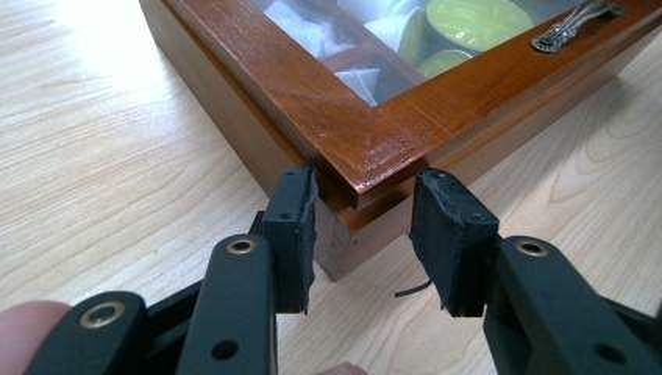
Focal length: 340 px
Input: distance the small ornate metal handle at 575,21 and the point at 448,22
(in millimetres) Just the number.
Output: 56
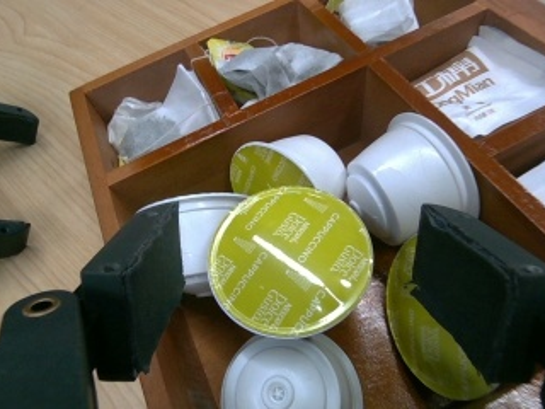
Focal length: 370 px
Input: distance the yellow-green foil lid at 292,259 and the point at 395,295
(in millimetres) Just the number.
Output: 51
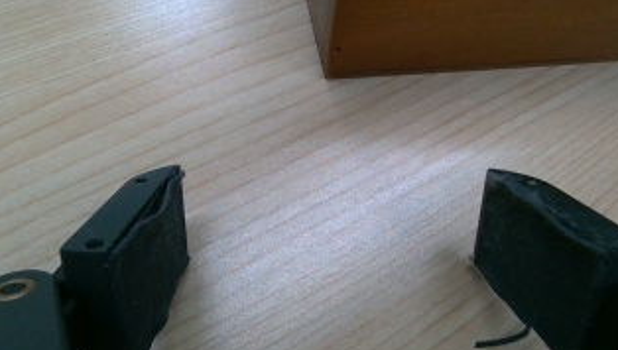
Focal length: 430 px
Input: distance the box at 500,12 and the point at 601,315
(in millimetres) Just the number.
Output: 85
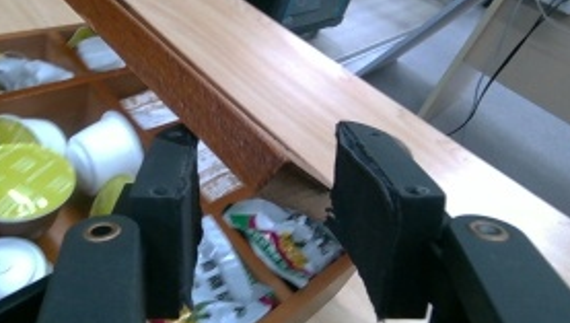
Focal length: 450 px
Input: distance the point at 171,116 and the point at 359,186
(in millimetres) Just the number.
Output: 233
